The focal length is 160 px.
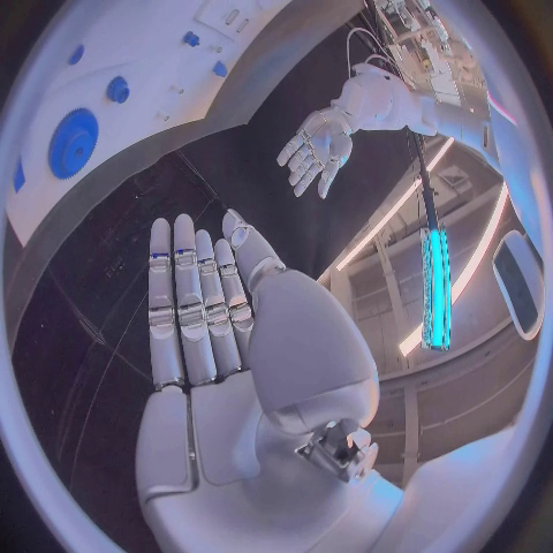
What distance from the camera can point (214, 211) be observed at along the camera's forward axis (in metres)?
0.867

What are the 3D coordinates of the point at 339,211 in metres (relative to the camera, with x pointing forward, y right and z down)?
(1.080, 0.523, -0.397)

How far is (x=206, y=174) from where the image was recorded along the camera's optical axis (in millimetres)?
812

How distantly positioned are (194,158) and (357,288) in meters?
2.895

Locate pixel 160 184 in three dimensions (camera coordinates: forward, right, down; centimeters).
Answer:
(62.9, -57.0, -37.8)

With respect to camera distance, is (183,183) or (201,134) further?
(183,183)

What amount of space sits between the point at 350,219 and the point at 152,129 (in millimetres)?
1281

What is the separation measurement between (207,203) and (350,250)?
80.60 inches

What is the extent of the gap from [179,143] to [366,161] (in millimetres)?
1168

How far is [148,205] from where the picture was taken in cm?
58.3

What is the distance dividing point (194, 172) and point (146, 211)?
354 millimetres

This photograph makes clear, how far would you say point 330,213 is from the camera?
3.575 feet

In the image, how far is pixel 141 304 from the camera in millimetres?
555

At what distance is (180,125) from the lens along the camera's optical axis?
23.2cm

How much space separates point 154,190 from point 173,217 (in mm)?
151

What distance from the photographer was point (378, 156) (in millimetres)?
854

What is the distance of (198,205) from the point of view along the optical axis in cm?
81.3

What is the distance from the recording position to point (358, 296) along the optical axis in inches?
102.05

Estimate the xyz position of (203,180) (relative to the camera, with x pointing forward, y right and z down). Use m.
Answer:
(0.837, -0.418, -0.475)

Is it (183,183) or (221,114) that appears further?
(183,183)
